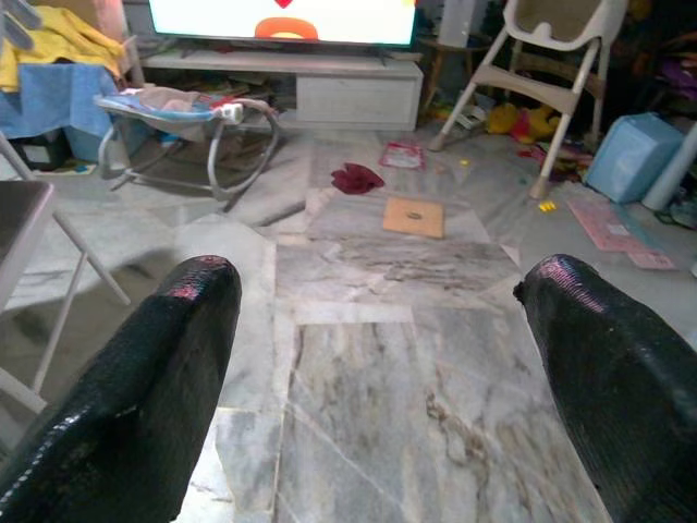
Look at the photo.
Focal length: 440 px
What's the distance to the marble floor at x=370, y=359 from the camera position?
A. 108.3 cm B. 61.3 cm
A.
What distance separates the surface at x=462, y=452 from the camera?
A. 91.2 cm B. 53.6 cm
A.
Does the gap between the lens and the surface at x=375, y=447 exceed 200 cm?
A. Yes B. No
B.
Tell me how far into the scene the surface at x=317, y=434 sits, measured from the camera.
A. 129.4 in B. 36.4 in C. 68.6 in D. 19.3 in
B.
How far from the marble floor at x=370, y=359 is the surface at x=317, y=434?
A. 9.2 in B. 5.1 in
A.
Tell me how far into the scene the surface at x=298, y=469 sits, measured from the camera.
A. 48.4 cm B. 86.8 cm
B.
